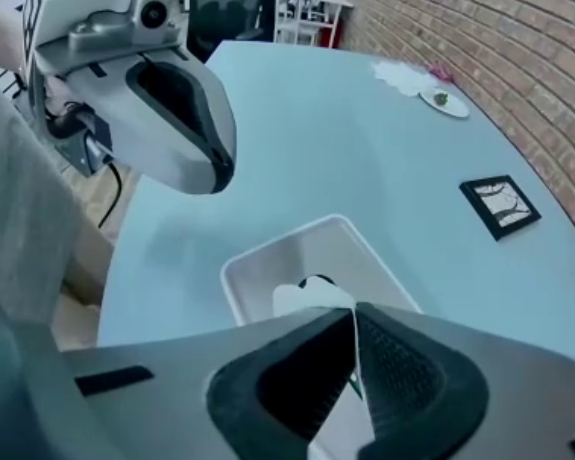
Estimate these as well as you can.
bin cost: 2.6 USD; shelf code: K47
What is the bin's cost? The bin costs 2.6 USD.
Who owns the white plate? Can't tell from the photo.
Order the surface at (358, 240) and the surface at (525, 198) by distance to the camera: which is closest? surface at (358, 240)
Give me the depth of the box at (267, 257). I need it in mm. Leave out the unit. 200
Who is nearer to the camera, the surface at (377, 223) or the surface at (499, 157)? surface at (377, 223)
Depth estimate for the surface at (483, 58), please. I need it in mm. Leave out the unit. 409
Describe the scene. A robot's gripper is held over a white bin on a long light-blue table, with another robot arm at the upper left. A small black-framed picture and a white plate lie further along the table. A brick wall runs along the right side.
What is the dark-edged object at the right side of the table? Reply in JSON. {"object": "picture frame"}
